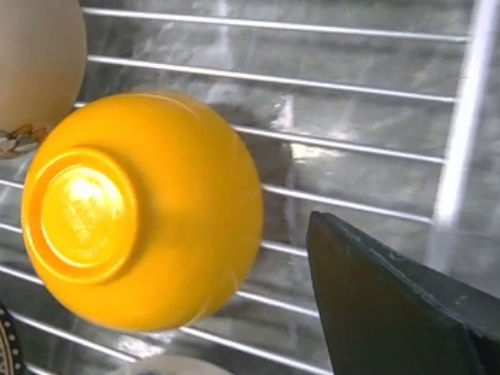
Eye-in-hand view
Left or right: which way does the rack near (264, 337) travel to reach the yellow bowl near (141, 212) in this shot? left
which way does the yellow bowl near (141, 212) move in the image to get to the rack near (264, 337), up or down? down
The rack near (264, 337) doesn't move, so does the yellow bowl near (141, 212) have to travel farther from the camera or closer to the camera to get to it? farther
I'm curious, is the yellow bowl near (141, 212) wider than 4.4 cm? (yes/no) Yes.
